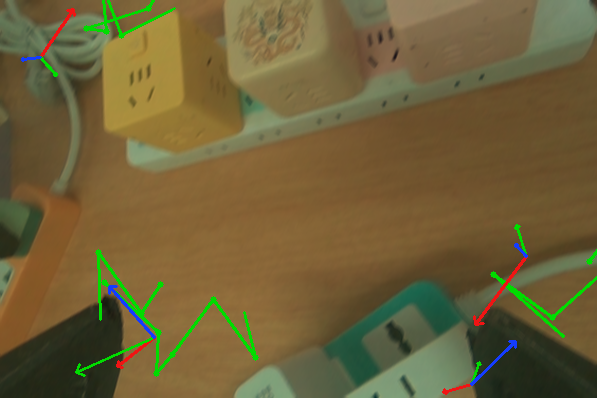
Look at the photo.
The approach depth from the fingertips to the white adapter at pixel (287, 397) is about 4.4cm.
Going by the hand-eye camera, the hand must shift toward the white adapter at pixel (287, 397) down.
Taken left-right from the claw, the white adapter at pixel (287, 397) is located 0.4cm left.
